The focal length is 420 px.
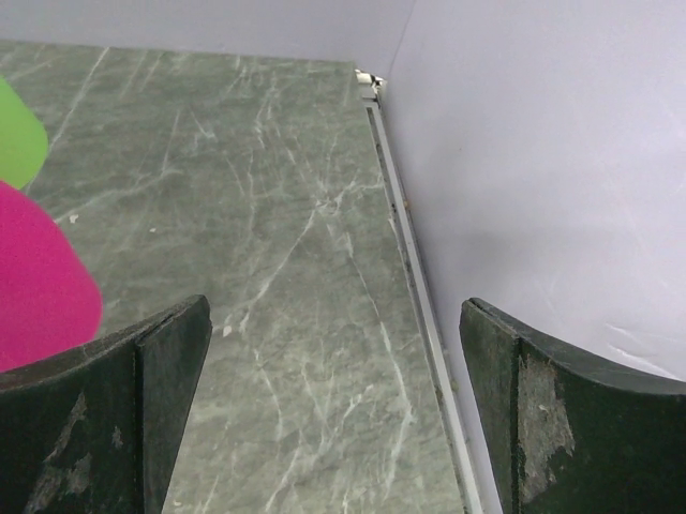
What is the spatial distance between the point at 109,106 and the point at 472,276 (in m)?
0.456

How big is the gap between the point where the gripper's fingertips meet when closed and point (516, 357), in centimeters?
6.7

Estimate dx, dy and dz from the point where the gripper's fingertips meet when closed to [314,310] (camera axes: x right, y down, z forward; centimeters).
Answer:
(-3.4, 4.1, 28.3)

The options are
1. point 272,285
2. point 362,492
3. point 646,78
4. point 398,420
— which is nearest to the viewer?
point 646,78

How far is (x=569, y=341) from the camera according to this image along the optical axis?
31.4 cm

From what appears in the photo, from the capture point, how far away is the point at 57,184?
1.418 ft

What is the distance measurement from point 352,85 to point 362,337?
14.30 inches

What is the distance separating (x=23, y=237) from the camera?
0.527 ft

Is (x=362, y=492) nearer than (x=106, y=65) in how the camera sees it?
Yes

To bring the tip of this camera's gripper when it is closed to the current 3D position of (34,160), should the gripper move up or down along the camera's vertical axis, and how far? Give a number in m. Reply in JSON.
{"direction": "up", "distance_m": 0.071}

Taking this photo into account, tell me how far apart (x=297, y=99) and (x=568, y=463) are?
553 mm

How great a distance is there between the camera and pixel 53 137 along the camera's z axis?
0.455m

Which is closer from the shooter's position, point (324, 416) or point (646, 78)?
point (646, 78)

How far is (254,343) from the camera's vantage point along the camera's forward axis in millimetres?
404

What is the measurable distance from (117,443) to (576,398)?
9.3cm

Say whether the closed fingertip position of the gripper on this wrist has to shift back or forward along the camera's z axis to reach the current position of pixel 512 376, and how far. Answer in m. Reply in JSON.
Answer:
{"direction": "back", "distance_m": 0.050}

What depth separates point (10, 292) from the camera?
0.520ft

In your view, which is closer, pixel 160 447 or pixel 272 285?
pixel 160 447

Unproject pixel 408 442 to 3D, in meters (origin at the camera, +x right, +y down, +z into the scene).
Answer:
(0.054, 0.177, 0.394)

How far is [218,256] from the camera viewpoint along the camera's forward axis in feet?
1.431

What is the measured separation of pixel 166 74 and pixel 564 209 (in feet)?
1.606

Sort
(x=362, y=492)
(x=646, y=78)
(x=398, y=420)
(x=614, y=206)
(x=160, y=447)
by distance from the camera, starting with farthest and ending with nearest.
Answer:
(x=398, y=420)
(x=362, y=492)
(x=614, y=206)
(x=646, y=78)
(x=160, y=447)

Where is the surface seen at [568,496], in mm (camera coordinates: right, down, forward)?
(41, 45, 78)

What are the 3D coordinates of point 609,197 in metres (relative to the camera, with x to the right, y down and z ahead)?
(0.169, -0.037, 0.273)

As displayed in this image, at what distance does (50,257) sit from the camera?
0.174m

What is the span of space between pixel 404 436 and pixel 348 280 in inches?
6.49

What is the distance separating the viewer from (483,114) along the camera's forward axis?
1.314 feet
